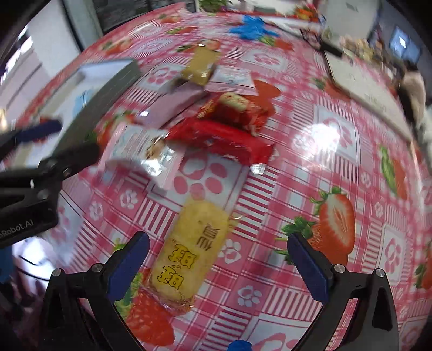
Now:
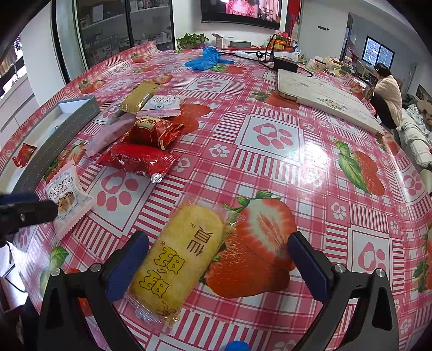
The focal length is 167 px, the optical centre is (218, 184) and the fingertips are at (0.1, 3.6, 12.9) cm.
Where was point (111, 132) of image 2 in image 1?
[176, 104]
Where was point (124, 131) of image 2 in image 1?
[189, 104]
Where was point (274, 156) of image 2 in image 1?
[341, 154]
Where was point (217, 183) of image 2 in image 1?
[304, 176]
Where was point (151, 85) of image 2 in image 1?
[209, 52]
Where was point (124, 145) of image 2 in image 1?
[207, 124]
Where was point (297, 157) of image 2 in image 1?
[356, 157]
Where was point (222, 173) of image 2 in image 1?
[307, 167]
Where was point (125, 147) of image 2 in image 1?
[210, 126]
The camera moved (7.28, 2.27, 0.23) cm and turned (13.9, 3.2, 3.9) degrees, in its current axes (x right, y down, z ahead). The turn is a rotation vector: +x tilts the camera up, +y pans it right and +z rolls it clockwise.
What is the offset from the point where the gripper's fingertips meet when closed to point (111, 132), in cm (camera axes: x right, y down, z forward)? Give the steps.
Match in image 1: (176, 104)
Lens distortion: too large to triangulate
Depth ≈ 16.5 cm
Right of the camera ≈ -12.9 cm
Down from the camera ≈ -6.3 cm
From the fingertips = (right, down, depth) − fingertips = (-12.9, -6.3, 16.5) − (0.1, 3.6, 12.9) = (-13.0, -9.9, 3.6) cm
Between the fingers? no
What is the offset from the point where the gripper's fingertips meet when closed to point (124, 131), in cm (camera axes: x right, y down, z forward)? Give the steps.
Match in image 1: (189, 104)
Lens distortion: too large to triangulate
Depth ≈ 17.6 cm
Right of the camera ≈ -11.7 cm
Down from the camera ≈ -6.6 cm
From the fingertips = (right, down, depth) − fingertips = (-11.7, -6.6, 17.6) − (0.1, 3.6, 12.9) = (-11.8, -10.2, 4.7) cm
Between the fingers? no
